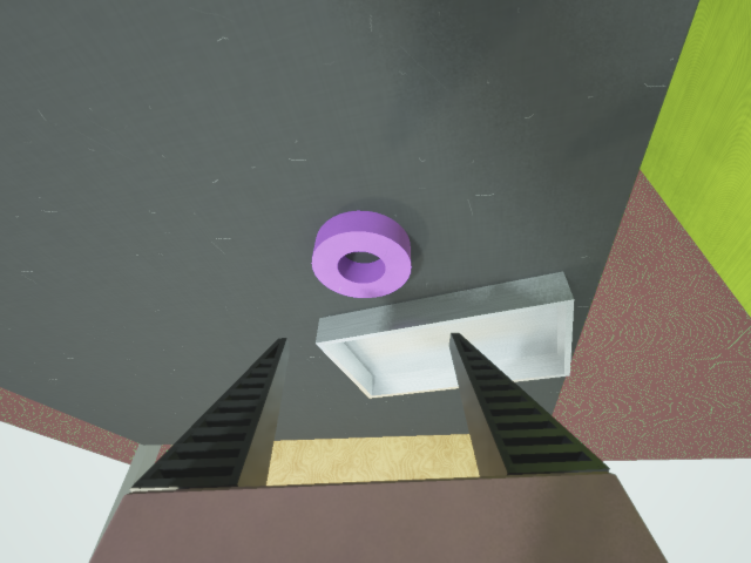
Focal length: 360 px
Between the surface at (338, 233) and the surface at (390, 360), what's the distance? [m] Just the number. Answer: 0.194
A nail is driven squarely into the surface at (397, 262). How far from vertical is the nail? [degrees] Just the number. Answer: 0
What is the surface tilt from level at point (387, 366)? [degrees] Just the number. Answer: 0
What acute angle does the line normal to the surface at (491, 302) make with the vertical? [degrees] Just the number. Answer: 90
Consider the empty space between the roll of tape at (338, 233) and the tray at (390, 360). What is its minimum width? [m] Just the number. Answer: 0.037
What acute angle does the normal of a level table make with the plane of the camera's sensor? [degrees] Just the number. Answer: 40
